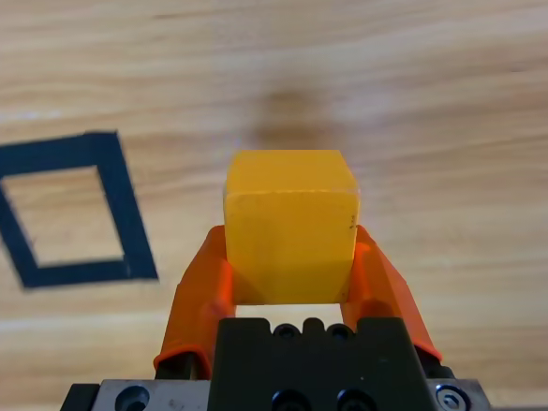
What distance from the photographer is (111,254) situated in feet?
0.78

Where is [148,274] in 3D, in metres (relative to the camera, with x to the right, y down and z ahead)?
(-0.084, 0.047, 0.244)

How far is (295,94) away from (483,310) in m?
0.19

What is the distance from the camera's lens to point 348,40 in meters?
0.18

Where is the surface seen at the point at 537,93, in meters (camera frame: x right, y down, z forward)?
(0.134, -0.057, 0.188)

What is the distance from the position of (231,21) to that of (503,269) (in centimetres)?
21.7

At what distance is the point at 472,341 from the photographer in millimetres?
255

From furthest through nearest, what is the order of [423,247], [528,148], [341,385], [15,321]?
[15,321] → [423,247] → [528,148] → [341,385]

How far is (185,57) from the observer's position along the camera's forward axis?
0.19 meters

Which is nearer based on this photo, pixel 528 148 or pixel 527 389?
pixel 528 148

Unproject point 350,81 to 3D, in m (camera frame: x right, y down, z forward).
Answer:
(0.039, -0.063, 0.190)

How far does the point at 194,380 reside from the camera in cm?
7.5

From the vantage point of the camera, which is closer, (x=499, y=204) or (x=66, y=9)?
(x=66, y=9)

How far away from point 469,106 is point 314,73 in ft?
0.27

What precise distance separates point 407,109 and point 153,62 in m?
0.13

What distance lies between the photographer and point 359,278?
0.361 ft

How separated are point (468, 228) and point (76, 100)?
0.24 m

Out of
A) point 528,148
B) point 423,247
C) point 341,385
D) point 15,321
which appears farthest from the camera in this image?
point 15,321

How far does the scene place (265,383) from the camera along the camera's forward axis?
0.07 meters

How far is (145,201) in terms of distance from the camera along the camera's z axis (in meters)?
0.22

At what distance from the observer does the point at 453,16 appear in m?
0.18

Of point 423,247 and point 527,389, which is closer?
point 423,247

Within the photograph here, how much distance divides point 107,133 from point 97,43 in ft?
0.15
